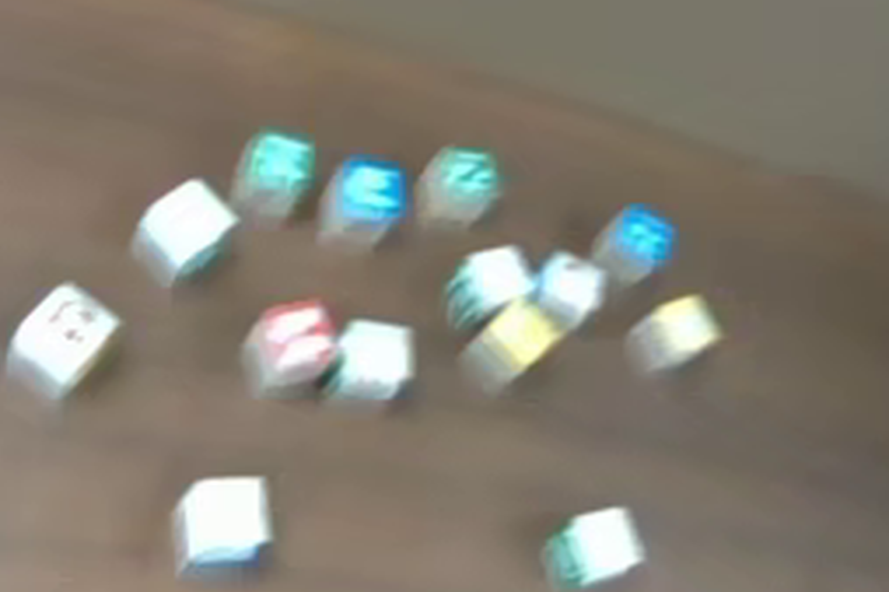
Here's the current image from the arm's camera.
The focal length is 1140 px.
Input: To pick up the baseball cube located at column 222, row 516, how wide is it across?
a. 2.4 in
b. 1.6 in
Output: b
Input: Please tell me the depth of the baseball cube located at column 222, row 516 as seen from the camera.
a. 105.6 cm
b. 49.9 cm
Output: b
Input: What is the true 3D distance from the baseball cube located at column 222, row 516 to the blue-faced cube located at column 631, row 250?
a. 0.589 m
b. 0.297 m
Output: b
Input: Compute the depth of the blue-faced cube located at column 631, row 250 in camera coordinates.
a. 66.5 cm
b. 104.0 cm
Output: a
